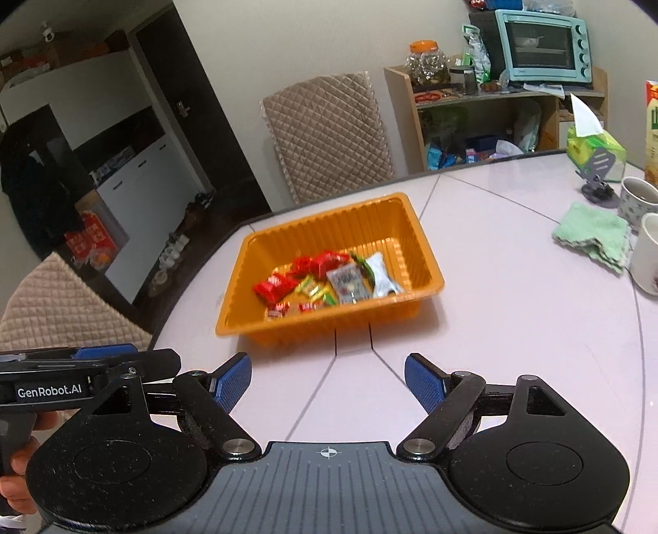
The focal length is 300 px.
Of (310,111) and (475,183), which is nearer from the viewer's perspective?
(475,183)

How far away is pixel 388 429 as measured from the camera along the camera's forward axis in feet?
0.935

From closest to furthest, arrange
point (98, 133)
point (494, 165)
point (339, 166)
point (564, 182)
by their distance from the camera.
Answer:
point (564, 182) < point (494, 165) < point (339, 166) < point (98, 133)

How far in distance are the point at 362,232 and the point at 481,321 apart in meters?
0.236

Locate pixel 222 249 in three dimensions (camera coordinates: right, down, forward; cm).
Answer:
(-23.5, -7.8, 65.0)

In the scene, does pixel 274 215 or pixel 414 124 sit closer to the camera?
pixel 274 215

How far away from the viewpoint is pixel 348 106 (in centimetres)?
101.5

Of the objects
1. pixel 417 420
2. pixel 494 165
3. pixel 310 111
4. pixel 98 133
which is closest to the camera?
pixel 417 420

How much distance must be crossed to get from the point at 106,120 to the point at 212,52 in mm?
1534

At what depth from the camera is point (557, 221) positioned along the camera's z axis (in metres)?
0.396

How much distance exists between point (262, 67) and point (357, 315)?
126.2 cm

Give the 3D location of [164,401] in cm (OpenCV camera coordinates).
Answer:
(-5.1, 3.6, 8.0)

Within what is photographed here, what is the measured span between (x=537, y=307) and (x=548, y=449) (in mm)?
342

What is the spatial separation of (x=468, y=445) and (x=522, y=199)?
0.551 meters

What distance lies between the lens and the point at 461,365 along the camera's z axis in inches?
12.09

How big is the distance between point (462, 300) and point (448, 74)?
1.048 m

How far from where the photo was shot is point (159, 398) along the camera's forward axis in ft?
0.264

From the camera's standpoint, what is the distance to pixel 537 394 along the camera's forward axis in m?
0.073

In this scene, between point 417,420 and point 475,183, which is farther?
point 475,183

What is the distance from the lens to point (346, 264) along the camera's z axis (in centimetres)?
45.7

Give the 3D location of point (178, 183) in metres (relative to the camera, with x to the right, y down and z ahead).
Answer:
(-1.488, -1.002, 2.668)

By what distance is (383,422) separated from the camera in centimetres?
29.2

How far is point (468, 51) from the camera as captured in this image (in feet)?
2.966
